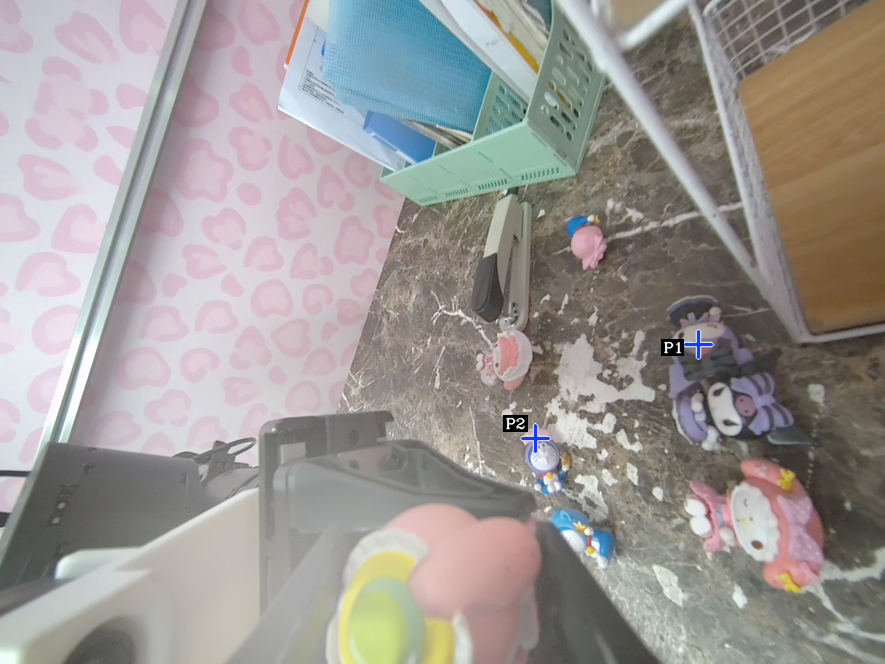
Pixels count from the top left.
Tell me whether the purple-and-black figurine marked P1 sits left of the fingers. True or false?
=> false
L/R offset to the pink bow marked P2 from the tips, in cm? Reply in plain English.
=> Measured sideways from the fingers, the position of the pink bow marked P2 is 8.6 centimetres to the right.
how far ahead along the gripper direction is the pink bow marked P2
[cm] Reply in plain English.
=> Measured along the approach axis, the fingertips are short of the pink bow marked P2 by 20.0 centimetres.
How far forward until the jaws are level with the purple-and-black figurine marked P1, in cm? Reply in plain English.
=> The forward offset of the purple-and-black figurine marked P1 from the gripper's fingertips along the gripper's pointing direction is 15.5 centimetres.
